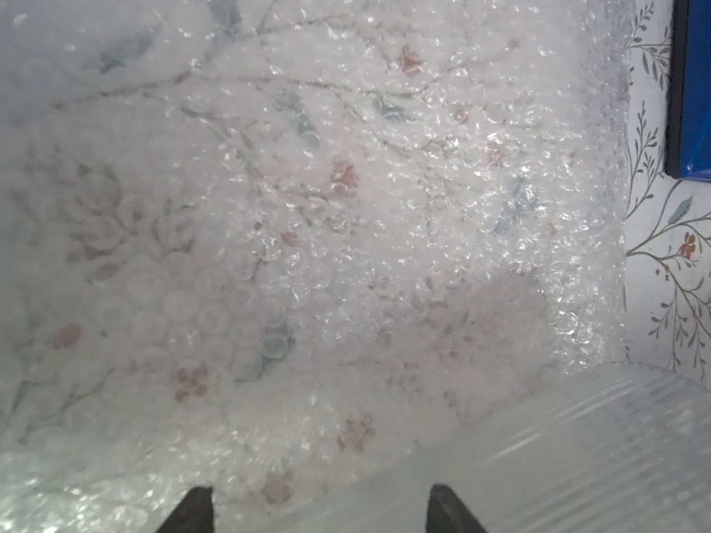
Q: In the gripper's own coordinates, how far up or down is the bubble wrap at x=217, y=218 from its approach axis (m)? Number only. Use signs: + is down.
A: -0.050
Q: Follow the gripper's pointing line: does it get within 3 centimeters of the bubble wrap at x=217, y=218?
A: no
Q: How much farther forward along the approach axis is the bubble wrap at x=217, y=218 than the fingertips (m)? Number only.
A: 0.060
